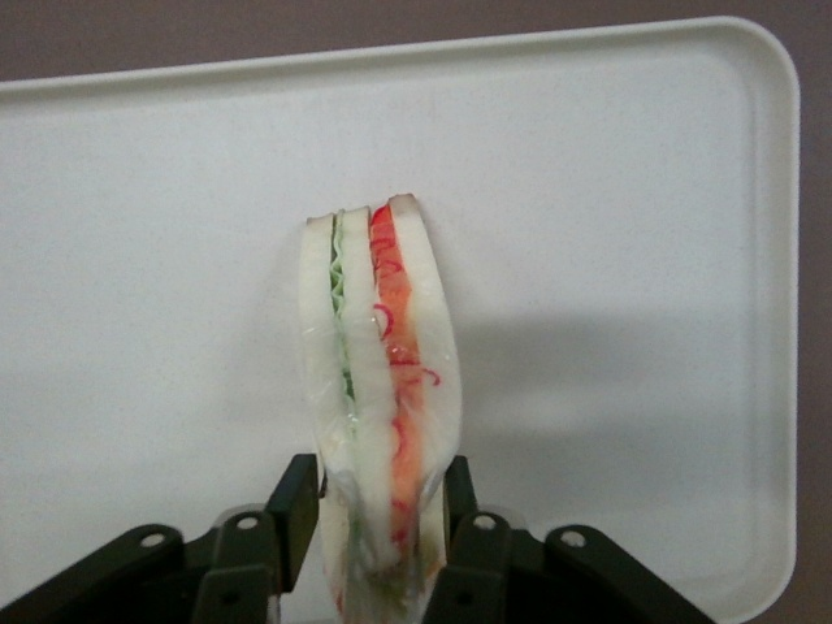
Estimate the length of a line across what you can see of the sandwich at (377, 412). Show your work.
Actual size ≈ 4.4 cm
Edges: (315, 419), (461, 403)
Size in the image = √((461 - 315)² + (419 - 403)²) = 147 px
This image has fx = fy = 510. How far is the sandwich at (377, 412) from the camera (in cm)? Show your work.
Distance = focal length × actual size / size in the image = 510 × 4.4 / 147 = 15.3 cm
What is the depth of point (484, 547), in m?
0.107
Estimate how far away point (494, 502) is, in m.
0.230
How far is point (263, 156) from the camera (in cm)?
20.7
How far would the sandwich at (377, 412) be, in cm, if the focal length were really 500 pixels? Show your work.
Distance = focal length × actual size / size in the image = 500 × 4.4 / 147 = 15.0 cm
